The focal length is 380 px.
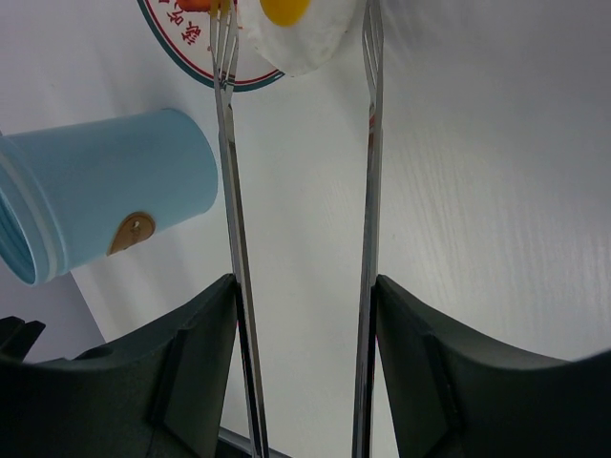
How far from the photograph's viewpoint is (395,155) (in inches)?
9.07

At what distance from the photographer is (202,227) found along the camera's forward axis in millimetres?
383

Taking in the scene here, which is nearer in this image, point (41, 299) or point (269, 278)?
point (269, 278)

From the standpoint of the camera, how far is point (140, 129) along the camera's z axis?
297mm

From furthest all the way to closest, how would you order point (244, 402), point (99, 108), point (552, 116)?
point (244, 402) > point (99, 108) > point (552, 116)

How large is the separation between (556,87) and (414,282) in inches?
5.52

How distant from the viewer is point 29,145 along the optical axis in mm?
241

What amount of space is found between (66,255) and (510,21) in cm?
29.3

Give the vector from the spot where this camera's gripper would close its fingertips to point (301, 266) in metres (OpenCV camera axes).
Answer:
(-0.005, 0.009, 0.169)

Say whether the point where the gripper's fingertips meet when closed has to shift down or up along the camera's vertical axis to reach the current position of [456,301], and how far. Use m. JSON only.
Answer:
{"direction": "down", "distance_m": 0.026}

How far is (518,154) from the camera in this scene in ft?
0.626

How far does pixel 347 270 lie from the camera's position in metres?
0.290

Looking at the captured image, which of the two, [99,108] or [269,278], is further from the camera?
[99,108]

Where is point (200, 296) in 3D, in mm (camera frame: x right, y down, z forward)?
(-34, 20, 118)

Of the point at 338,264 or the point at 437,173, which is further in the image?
the point at 338,264

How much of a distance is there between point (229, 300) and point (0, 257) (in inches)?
10.35

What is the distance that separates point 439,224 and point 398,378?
0.470 ft

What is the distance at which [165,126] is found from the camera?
313 mm

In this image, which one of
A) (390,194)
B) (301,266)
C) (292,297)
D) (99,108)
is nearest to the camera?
(390,194)

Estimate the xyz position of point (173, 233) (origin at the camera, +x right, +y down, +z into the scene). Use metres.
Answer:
(-0.154, 0.000, 0.422)

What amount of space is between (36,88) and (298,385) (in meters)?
0.502

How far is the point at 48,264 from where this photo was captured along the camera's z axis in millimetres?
243

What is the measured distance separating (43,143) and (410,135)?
239 millimetres

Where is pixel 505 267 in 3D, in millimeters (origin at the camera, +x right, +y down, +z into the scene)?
(115, 20, 217)

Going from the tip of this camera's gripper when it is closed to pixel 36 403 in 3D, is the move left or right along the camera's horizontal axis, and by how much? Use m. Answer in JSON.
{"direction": "left", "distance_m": 0.031}

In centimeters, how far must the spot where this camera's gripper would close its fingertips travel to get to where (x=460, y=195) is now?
12.0

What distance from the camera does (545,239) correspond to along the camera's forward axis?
19.9 centimetres
